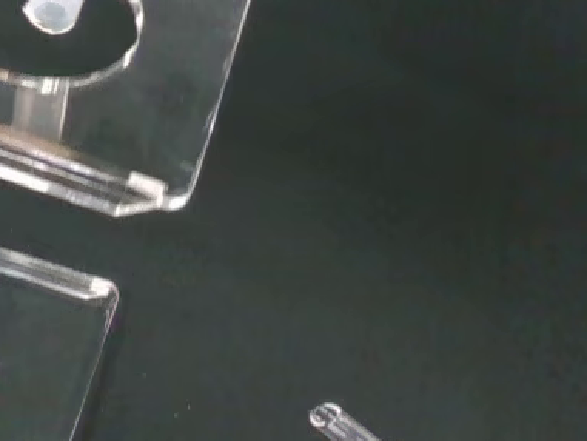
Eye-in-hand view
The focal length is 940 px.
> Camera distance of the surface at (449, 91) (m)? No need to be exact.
It's about 0.51 m away.
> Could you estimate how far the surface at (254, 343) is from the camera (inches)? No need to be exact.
Estimated at 15 in.
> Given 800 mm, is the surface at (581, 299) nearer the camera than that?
Yep
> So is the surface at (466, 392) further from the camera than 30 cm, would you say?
Yep
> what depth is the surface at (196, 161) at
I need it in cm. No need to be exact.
Roughly 19 cm from the viewpoint.
